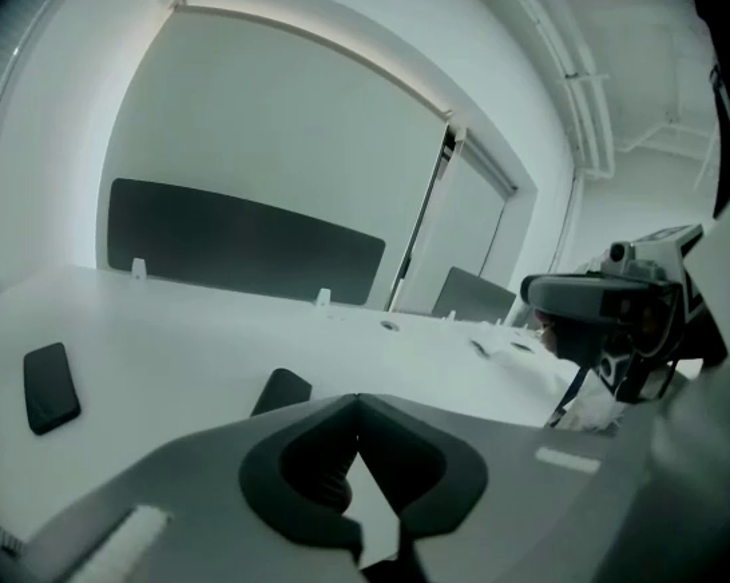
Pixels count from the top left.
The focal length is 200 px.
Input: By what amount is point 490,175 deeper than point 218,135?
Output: 703 millimetres.
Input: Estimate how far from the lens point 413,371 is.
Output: 437 millimetres.
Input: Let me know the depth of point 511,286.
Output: 1332 millimetres.
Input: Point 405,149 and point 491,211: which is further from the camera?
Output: Point 491,211.
